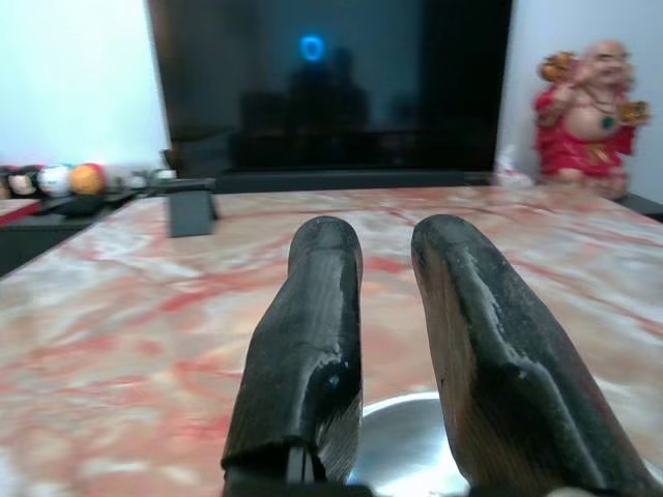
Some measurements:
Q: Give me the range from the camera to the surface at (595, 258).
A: 47.1 cm.
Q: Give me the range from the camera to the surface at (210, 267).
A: 49.0 cm.
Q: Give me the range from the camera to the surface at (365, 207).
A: 72.0 cm.
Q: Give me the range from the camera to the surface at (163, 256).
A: 53.5 cm.
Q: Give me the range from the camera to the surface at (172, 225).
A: 60.5 cm.
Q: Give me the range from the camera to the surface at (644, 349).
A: 31.7 cm.
